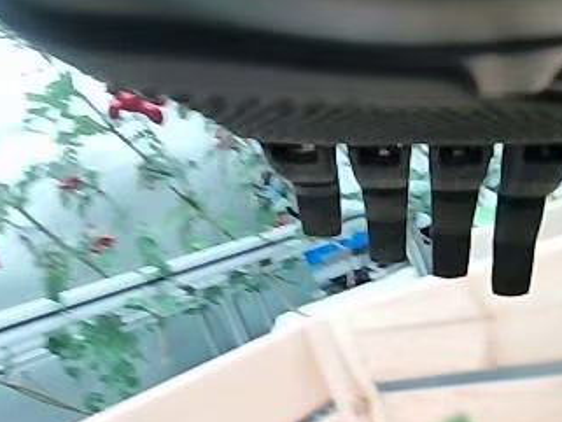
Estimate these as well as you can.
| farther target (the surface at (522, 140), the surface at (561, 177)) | The surface at (561, 177) |
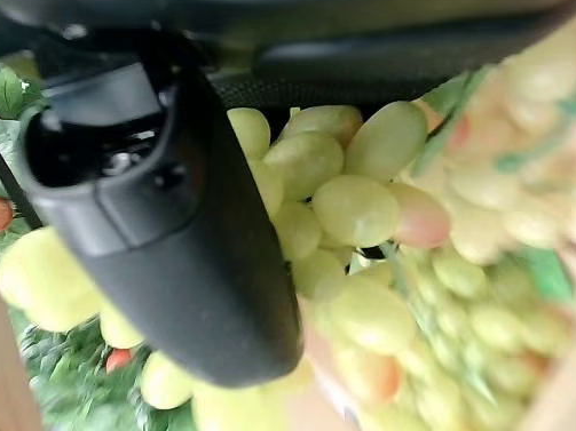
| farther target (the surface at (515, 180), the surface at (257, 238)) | The surface at (515, 180) |
